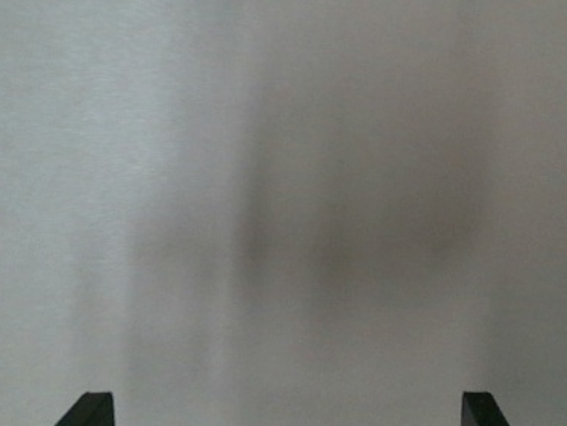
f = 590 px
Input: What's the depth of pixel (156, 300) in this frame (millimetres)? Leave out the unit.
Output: 245
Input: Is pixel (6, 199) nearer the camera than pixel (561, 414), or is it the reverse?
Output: pixel (6, 199)
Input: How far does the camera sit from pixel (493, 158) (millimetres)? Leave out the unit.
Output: 248
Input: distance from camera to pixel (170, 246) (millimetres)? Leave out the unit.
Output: 242
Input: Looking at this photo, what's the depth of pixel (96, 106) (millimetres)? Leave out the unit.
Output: 231
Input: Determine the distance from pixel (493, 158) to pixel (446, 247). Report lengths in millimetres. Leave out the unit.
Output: 44
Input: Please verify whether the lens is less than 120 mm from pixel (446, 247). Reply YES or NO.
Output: NO
